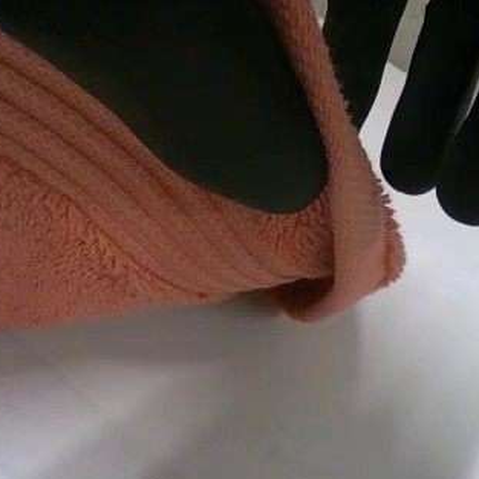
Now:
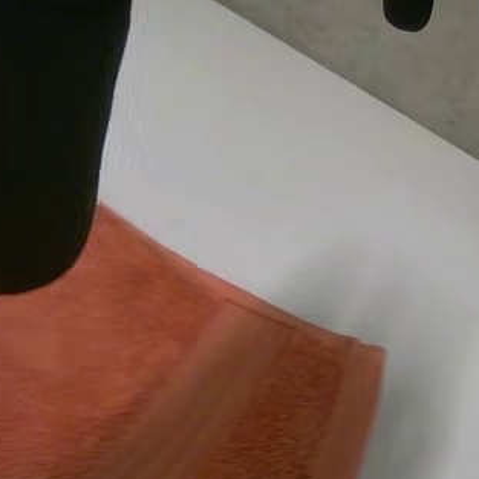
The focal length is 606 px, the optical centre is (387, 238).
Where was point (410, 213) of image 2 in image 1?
out of view
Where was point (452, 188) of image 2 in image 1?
out of view
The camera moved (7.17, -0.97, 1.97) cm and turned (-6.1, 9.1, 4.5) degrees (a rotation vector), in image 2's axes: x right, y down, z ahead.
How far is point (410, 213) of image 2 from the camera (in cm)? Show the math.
Match in image 1: out of view, so can't triangulate
Depth by eye: about 42.9 cm
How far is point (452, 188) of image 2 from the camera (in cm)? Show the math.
Match in image 1: out of view, so can't triangulate
Depth by eye: about 51.1 cm
